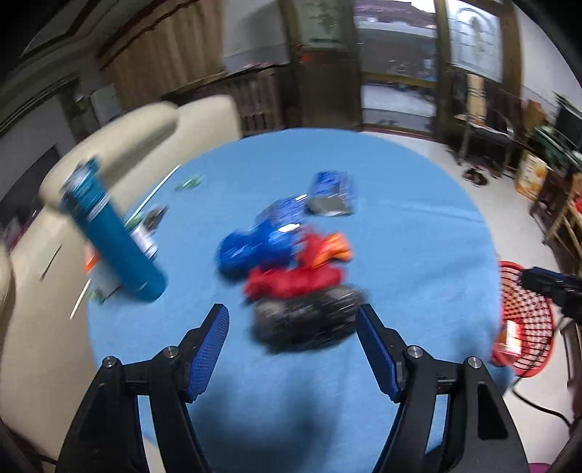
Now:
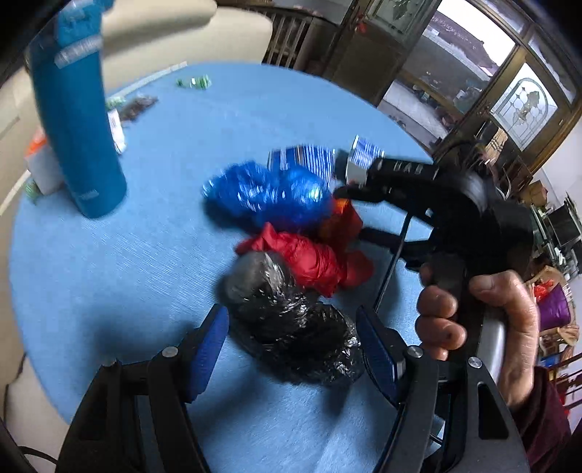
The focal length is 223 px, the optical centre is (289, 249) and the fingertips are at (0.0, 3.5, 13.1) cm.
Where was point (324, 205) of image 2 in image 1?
[290, 241]
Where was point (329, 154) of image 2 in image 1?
[300, 198]
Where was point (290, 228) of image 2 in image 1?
[272, 266]
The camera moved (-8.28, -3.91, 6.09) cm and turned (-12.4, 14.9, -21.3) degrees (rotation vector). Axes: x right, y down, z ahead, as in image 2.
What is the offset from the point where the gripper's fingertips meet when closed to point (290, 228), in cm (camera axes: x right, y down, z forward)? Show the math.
In image 1: (272, 266)
Lens distortion: small
Without the rotation = (272, 266) rotated by (12.4, -14.9, 21.3) degrees = (216, 199)
Shift in x = 216 - 290 = -74 px
Pixels from centre = 216 - 289 = -73 px
Depth = (focal length * move right - pixels from centre * move ahead) / shift = (223 * (-8.28) - (-73) * 6.09) / (-74) = (-1846.44 - (-444.57)) / (-74) = -1401.87 / (-74) = 18.9 cm
Right of the camera = (x - centre x) * depth / focal length = (290 - 289) * 18.9 / 223 = 0.1 cm
Down from the camera = (y - centre y) * depth / focal length = (228 - 249) * 18.9 / 223 = -1.8 cm
Offset = (right, down, depth) - fingertips = (0.1, -1.8, 18.9) - (0.0, 3.5, 13.1) = (0.1, -5.3, 5.8) cm
Would the fingertips close on that exact spot? no
